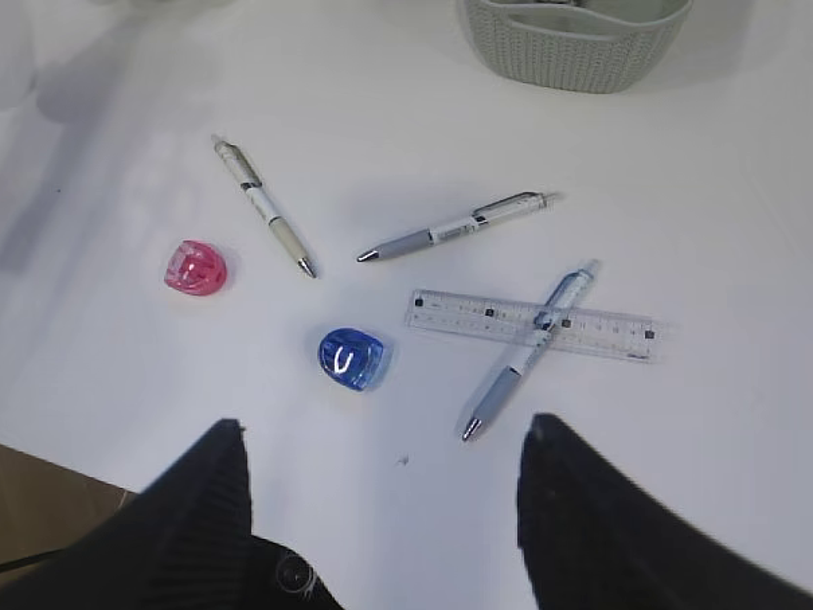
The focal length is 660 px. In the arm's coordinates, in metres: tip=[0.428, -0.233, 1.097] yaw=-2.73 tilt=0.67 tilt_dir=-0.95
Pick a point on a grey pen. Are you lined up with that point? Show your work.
Grey pen: at (524, 355)
Going straight down, the gripper lands at: (451, 443)
Error right in the picture ≈ 0.049 m
Error up in the picture ≈ 0.055 m
Picture right, in the arm's axes = (cos(yaw), sin(yaw)) = (cos(-2.73), sin(-2.73)) = (-0.916, -0.400)
Picture up, in the arm's axes = (-sin(yaw), cos(yaw)) = (0.400, -0.916)
Move = error right × picture right + error up × picture up = 0.049 × (-0.916, -0.400) + 0.055 × (0.400, -0.916) = (-0.023, -0.070) m
New position = tip + move = (0.428, -0.233) + (-0.023, -0.070) = (0.405, -0.303) m
Length of the move = √((-0.023)² + (-0.070)²) = 0.074 m
Lined up (within 0.02 m)? 0.074 ≥ 0.02, so no
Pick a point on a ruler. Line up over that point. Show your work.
Ruler: at (590, 332)
Going straight down, the gripper lands at: (451, 443)
Error right in the picture ≈ 0.093 m
Error up in the picture ≈ 0.070 m
Picture right, in the arm's axes = (cos(yaw), sin(yaw)) = (cos(-2.73), sin(-2.73)) = (-0.916, -0.400)
Picture up, in the arm's axes = (-sin(yaw), cos(yaw)) = (0.400, -0.916)
Move = error right × picture right + error up × picture up = 0.093 × (-0.916, -0.400) + 0.070 × (0.400, -0.916) = (-0.057, -0.101) m
New position = tip + move = (0.428, -0.233) + (-0.057, -0.101) = (0.371, -0.334) m
Length of the move = √((-0.057)² + (-0.101)²) = 0.116 m
Lined up already (within 0.02 m)? 0.116 ≥ 0.02, so no
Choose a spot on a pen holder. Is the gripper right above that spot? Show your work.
Pen holder: at (578, 46)
Going straight down, the gripper lands at: (451, 443)
Error right in the picture ≈ 0.091 m
Error up in the picture ≈ 0.249 m
Picture right, in the arm's axes = (cos(yaw), sin(yaw)) = (cos(-2.73), sin(-2.73)) = (-0.916, -0.400)
Picture up, in the arm's axes = (-sin(yaw), cos(yaw)) = (0.400, -0.916)
Move = error right × picture right + error up × picture up = 0.091 × (-0.916, -0.400) + 0.249 × (0.400, -0.916) = (0.016, -0.264) m
New position = tip + move = (0.428, -0.233) + (0.016, -0.264) = (0.444, -0.497) m
Length of the move = √(0.016² + (-0.264)²) = 0.264 m
Lined up (within 0.02 m)? 0.264 ≥ 0.02, so no
